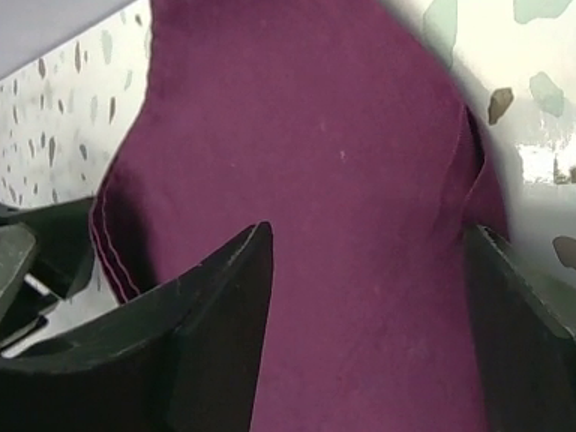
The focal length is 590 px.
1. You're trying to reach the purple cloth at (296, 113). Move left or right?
Left.
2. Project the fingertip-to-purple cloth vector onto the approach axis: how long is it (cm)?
Approximately 6 centimeters.
